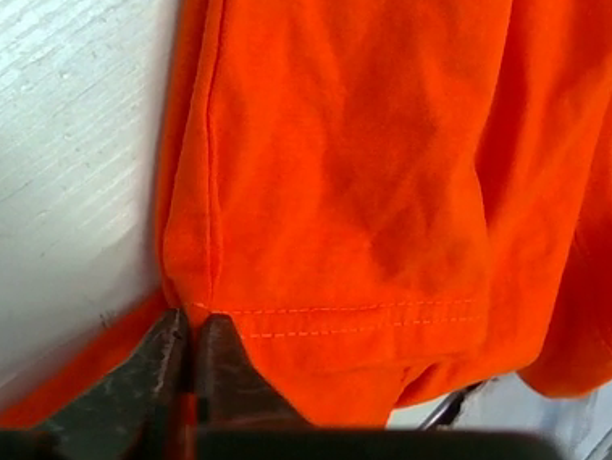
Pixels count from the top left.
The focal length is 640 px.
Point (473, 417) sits 37.0 cm from the camera.
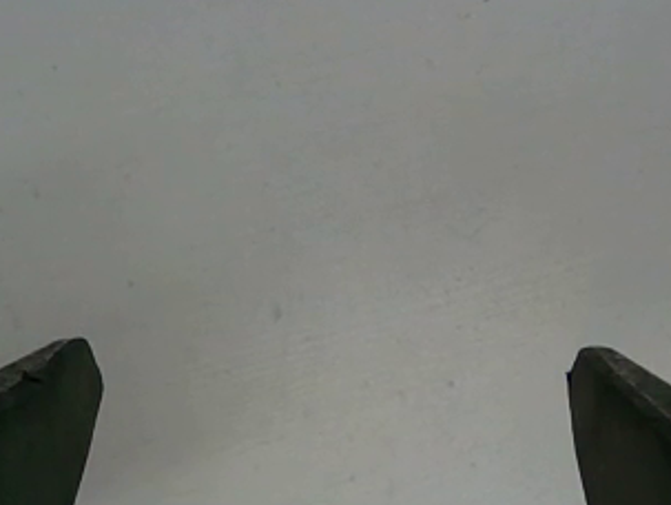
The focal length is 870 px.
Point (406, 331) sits 41.8 cm from the camera.
